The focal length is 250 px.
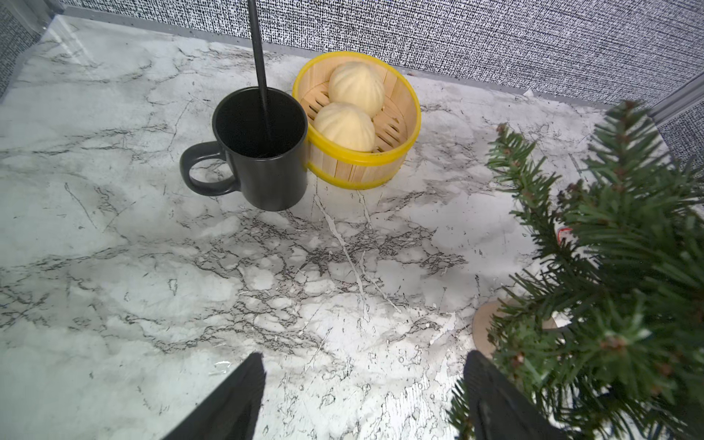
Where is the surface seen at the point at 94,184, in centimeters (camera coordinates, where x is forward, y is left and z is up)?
(26.0, 28.0, 4.0)

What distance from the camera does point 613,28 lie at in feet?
1.408

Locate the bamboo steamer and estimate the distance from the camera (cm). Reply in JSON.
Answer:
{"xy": [362, 157], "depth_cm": 27.0}

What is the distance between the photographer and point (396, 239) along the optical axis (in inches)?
12.35

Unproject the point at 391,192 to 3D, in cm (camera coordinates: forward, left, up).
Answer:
(33.7, -4.4, 4.0)

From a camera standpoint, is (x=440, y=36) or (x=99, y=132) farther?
(x=440, y=36)

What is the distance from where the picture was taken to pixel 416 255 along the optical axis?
0.312 m

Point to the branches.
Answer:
(587,253)

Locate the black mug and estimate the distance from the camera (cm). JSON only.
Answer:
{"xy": [267, 172], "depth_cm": 22.1}

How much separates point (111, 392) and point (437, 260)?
0.339 metres

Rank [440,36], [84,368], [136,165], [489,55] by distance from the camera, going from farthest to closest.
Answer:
[489,55] → [440,36] → [136,165] → [84,368]

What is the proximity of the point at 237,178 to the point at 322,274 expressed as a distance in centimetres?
13.0

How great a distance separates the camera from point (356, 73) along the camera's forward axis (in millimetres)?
304

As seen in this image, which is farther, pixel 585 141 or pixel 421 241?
pixel 585 141

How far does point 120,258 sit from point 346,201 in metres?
0.239

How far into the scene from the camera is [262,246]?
0.901 ft

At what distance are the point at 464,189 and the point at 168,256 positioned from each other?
0.379 meters

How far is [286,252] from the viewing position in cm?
27.9

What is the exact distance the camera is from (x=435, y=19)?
403 mm

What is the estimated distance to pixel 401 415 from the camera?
0.808ft
